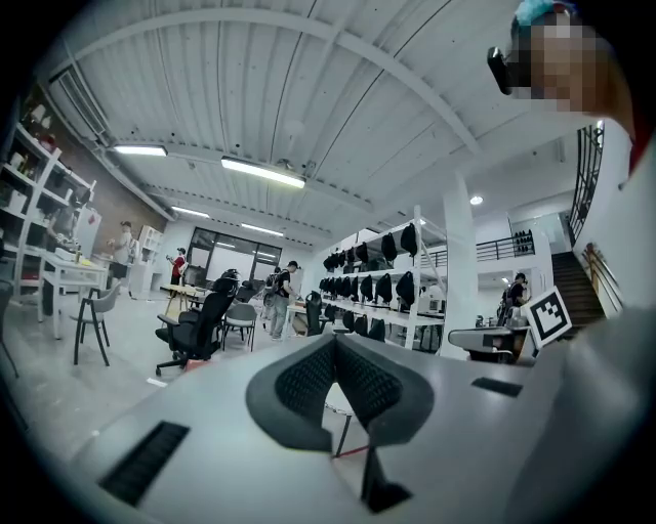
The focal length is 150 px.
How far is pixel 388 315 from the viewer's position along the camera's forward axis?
4.320ft

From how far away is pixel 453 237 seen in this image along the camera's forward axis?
1284 mm

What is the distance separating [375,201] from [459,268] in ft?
6.447

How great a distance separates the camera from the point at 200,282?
4.232m

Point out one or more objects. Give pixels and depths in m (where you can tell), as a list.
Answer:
- black office chair (195, 331): 1.017 m
- grey floor (62, 379)

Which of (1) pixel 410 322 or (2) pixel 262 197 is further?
(2) pixel 262 197

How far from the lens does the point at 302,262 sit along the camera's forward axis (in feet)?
17.098

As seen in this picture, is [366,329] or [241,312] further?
[241,312]

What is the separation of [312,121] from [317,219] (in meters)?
2.514

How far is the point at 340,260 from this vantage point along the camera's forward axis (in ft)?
7.724

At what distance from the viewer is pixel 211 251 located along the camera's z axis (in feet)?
14.140

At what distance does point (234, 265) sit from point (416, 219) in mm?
5095

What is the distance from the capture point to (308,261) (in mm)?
5231

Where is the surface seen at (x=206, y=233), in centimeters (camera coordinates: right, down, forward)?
(-413.0, -86.5, 426.2)

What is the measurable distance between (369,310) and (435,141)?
2043 mm

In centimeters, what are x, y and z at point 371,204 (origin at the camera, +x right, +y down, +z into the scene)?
(75.2, -105.6, 277.6)

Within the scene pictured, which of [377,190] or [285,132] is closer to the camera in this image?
[285,132]

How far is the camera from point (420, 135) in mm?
1298
